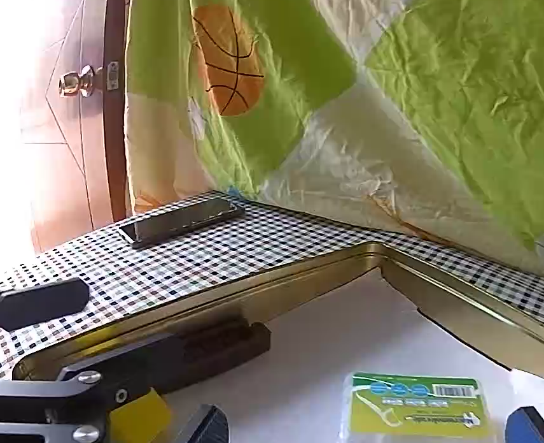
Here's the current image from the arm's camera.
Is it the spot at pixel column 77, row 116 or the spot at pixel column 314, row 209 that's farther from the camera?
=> the spot at pixel column 77, row 116
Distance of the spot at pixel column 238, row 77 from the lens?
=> roughly 19.6 inches
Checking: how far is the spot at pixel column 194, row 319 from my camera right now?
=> roughly 9.6 inches
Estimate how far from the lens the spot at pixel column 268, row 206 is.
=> roughly 21.9 inches
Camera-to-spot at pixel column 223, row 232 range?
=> roughly 18.4 inches
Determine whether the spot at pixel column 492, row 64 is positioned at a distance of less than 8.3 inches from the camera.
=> no
